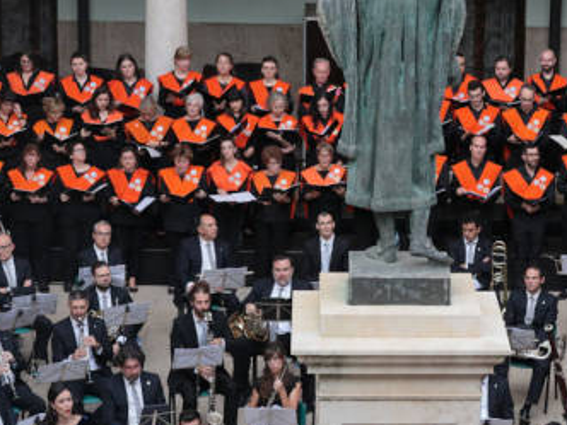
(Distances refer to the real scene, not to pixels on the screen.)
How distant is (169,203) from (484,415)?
5705mm

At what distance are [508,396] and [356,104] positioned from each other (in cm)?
567

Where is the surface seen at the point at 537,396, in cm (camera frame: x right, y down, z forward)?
(219, 159, 1704)

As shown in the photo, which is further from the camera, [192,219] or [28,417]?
[192,219]

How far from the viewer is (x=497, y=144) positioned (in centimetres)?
2094

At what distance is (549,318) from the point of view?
1734 cm

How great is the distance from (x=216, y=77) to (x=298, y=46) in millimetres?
4708

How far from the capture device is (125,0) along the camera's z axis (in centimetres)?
2611

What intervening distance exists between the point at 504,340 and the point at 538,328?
7.42 meters

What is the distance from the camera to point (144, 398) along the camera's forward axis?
15708 mm

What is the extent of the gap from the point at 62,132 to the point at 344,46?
11.0 m

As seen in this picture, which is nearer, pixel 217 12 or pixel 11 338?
pixel 11 338

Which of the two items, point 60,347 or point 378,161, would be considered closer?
point 378,161

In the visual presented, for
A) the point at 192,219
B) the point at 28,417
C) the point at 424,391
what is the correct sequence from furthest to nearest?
1. the point at 192,219
2. the point at 28,417
3. the point at 424,391

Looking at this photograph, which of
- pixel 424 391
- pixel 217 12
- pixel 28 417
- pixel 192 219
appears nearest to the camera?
pixel 424 391

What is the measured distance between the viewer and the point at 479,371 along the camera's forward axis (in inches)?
395

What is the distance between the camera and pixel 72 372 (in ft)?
51.4

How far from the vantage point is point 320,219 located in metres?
18.3

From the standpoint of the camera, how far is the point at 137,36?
1027 inches

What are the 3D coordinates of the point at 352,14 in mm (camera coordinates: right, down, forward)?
(361, -1034, 10387)

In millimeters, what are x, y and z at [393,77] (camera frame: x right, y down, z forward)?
(578, -708, 10433)

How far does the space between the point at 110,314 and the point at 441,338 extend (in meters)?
7.37

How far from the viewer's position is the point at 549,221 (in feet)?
69.0
